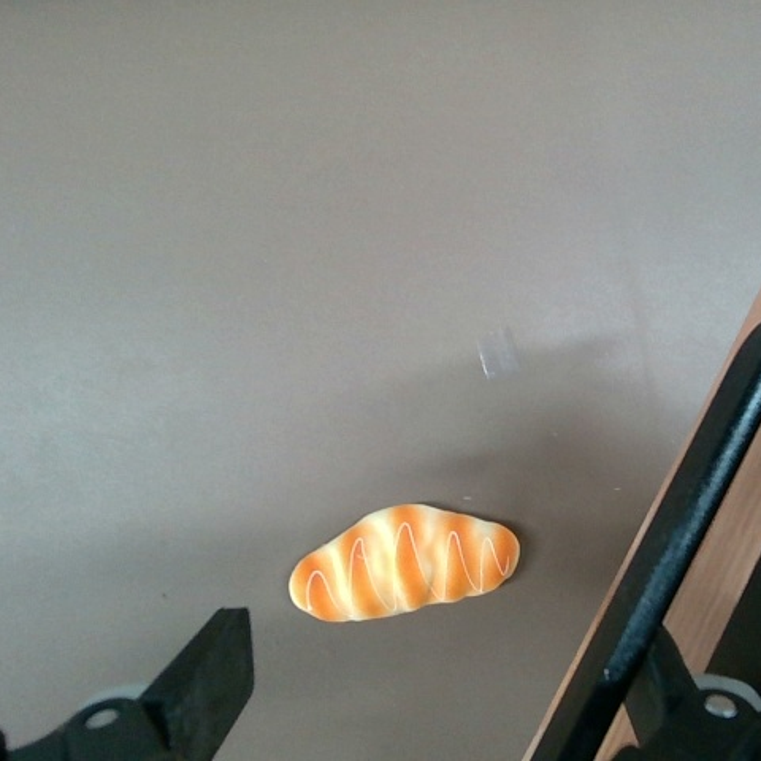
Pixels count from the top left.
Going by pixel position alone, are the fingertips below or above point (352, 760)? above
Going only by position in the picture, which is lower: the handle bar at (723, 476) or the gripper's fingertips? the gripper's fingertips
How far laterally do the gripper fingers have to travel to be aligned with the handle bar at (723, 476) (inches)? right: 2.4 in
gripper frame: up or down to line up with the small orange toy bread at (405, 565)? down
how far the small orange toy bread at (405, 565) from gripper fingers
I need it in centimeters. 20.5 cm
